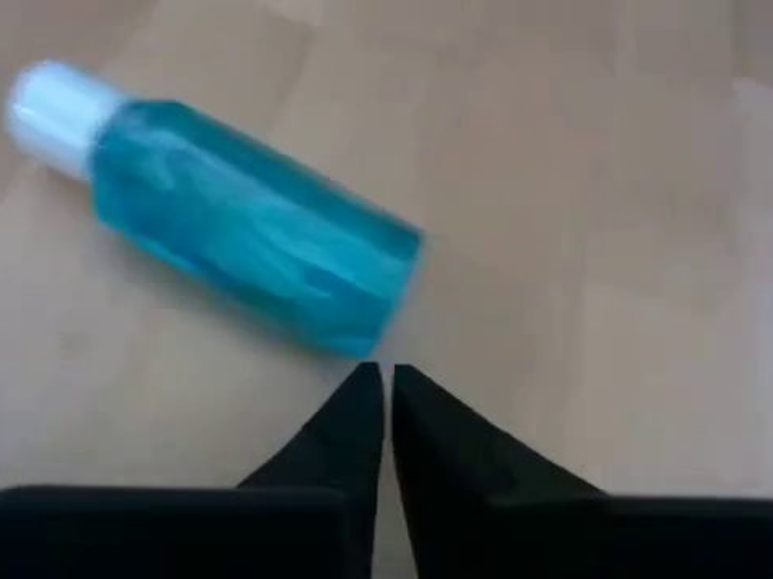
Find the left/right offset of the white cap relative to the tips of the gripper. I need it in centimeters. Answer: 6.6 centimeters left
To point directly at the white cap, which way does the arm need to shift in the wrist camera view, upward or downward? Answer: up
fingertips to the white cap, forward component along the gripper's axis only? I need it in centimeters. Answer: about 1.7 centimeters
